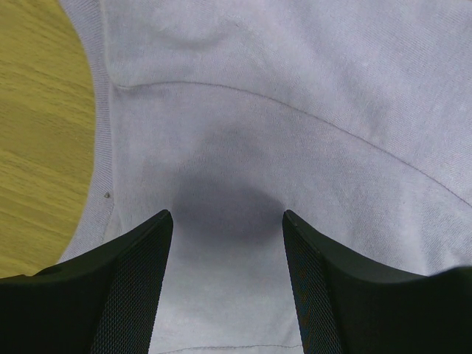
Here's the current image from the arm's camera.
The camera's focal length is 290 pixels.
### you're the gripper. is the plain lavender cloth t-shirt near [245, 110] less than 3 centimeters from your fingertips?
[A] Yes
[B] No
[B]

